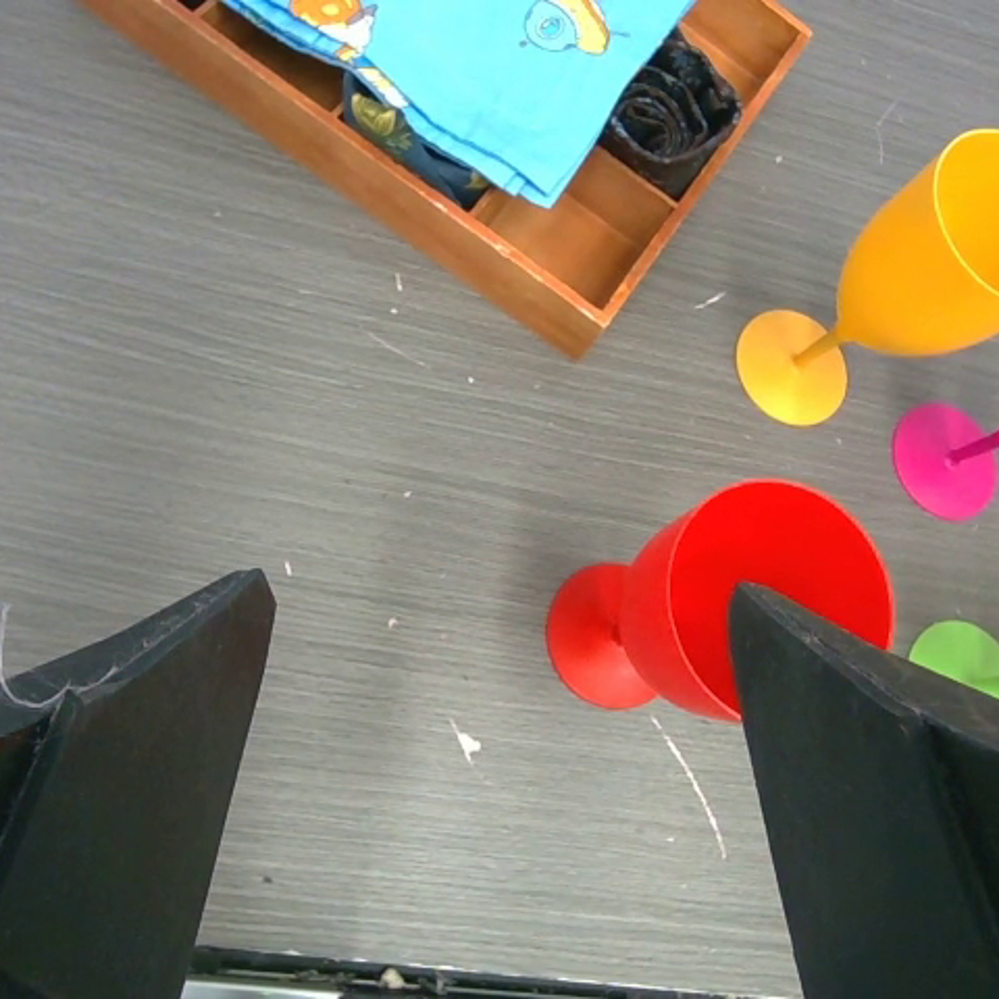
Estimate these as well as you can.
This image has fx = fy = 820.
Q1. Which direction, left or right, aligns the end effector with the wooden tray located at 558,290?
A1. From what I can see, right.

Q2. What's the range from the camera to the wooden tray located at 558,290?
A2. The depth is 41.1 centimeters.

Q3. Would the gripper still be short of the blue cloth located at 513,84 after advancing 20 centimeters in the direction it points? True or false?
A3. true

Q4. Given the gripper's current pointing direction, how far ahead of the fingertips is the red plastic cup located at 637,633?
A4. 6.8 centimeters in the pointing direction.

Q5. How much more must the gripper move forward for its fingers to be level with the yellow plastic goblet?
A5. It's 19.8 centimeters.

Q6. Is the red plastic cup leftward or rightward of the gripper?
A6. The red plastic cup? right.

